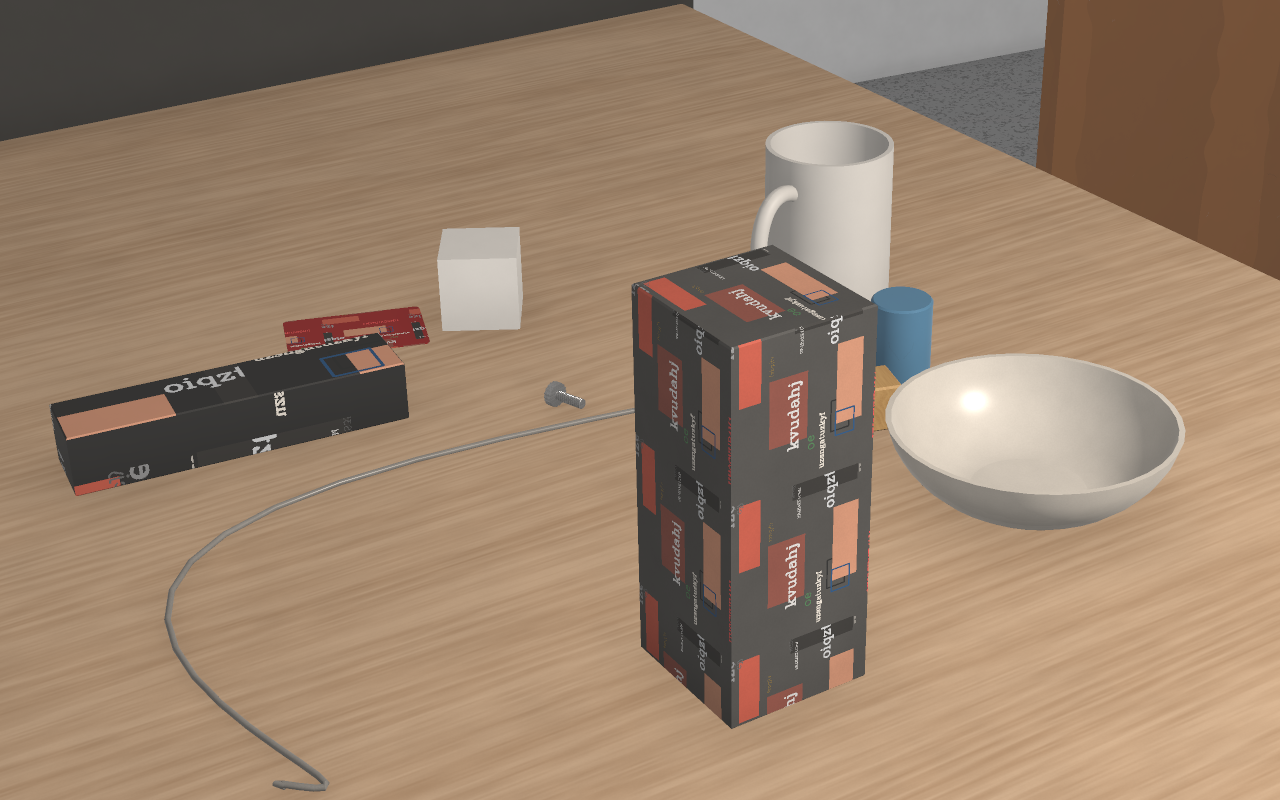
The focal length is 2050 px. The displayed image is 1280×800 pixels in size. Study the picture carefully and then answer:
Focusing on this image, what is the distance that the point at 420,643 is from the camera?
970mm

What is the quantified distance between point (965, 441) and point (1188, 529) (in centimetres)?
13.0

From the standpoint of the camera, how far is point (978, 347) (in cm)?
123.2

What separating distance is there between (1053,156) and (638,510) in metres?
2.031

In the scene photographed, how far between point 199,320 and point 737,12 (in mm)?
2868

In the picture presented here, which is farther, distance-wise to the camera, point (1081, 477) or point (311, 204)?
point (311, 204)

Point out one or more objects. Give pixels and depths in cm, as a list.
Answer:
- bolt (560, 396): 117.0 cm
- mug (830, 201): 122.4 cm

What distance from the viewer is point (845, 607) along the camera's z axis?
2.995 ft

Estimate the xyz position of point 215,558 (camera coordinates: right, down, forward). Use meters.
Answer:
(-0.216, 0.081, 1.041)

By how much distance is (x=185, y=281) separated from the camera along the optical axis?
4.405 ft

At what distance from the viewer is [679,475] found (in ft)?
2.896

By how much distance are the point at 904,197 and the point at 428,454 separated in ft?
1.546

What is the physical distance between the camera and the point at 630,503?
1079mm

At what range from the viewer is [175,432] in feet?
3.634

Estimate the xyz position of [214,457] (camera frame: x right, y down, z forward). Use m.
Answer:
(-0.234, 0.032, 1.124)

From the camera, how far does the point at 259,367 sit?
3.774ft

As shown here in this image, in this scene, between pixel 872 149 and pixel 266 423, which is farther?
pixel 872 149
